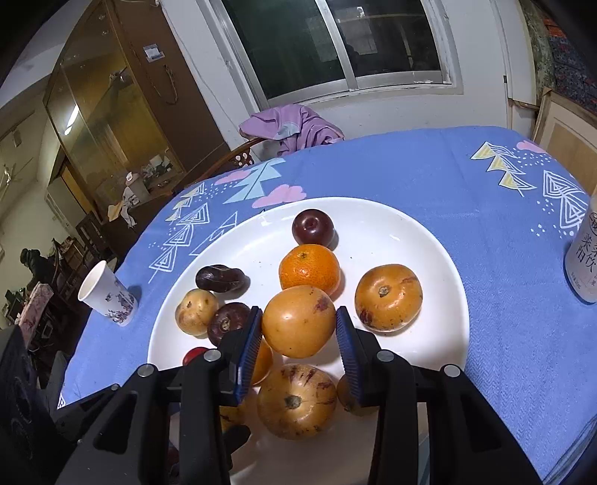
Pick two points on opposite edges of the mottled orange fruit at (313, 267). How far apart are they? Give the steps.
Real size ≈ 4.5 cm
Endpoints: (280, 264), (340, 271)
Apparent size = sqrt((340 - 280)^2 + (271 - 264)^2) = 60 px
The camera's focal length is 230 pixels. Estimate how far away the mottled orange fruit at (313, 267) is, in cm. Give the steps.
Distance from the camera = focal length * real size / apparent size = 230 * 4.5 / 60 = 17.2 cm
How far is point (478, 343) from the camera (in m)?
0.117
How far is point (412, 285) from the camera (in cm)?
12.4
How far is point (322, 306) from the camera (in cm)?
11.5
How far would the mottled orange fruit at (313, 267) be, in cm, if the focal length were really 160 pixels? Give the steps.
Distance from the camera = focal length * real size / apparent size = 160 * 4.5 / 60 = 12.0 cm
